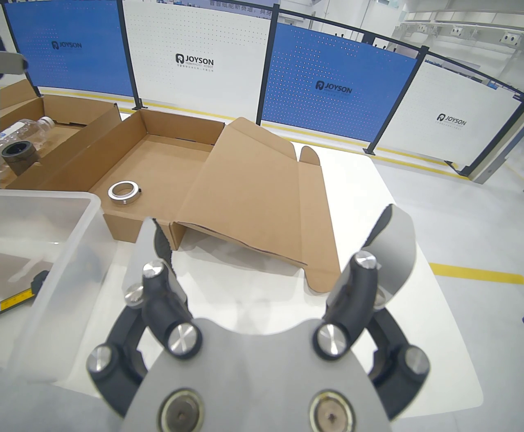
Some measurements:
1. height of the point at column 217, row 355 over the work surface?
208 millimetres
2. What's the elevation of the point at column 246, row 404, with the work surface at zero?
211 millimetres
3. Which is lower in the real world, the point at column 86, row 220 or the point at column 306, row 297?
the point at column 306, row 297
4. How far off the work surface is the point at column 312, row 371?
212 millimetres
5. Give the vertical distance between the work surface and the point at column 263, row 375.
210 millimetres
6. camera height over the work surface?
277 millimetres
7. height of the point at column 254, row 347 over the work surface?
209 millimetres
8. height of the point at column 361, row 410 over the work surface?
216 millimetres
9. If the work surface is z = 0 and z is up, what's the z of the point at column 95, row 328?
0 millimetres
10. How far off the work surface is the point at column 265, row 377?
210 millimetres
